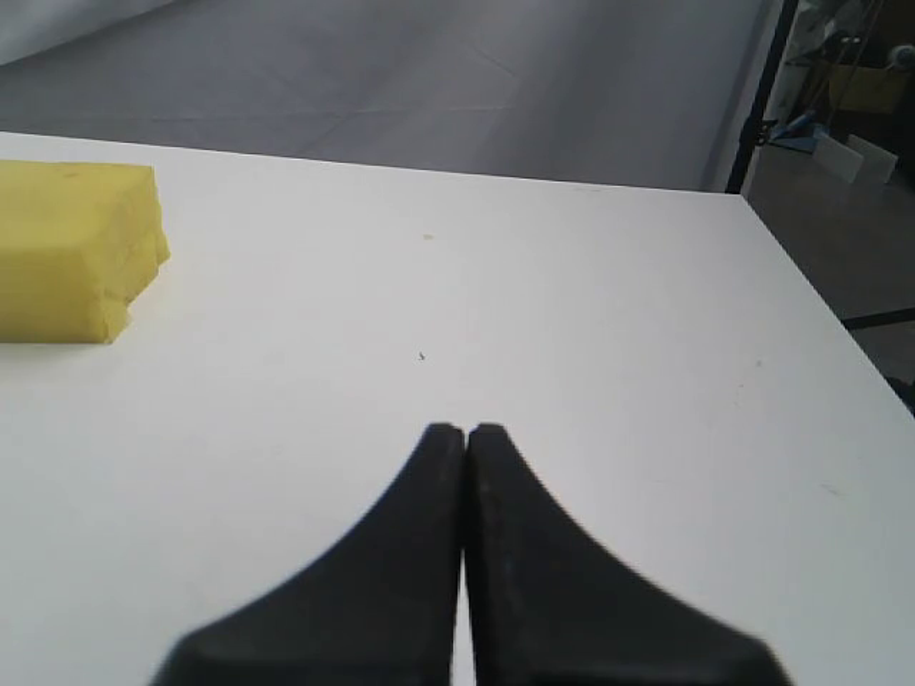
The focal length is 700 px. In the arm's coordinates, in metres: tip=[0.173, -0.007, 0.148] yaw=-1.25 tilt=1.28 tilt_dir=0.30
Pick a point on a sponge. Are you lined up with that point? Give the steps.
Sponge: at (72, 250)
Going straight down, the gripper lands: below the image
Error right in the image ≈ -0.196 m
Error up in the image ≈ 0.251 m
Image right, in the arm's axes = (cos(yaw), sin(yaw)) = (cos(-1.25), sin(-1.25)) = (0.315, -0.949)
Image up, in the arm's axes = (-sin(yaw), cos(yaw)) = (0.949, 0.315)
Move = error right × image right + error up × image up = -0.196 × (0.315, -0.949) + 0.251 × (0.949, 0.315) = (0.176, 0.265) m
New position = tip + move = (0.173, -0.007) + (0.176, 0.265) = (0.349, 0.258) m
Length of the move = √(0.176² + 0.265²) = 0.318 m
Lined up (within 0.02 m)? 0.318 ≥ 0.02, so no
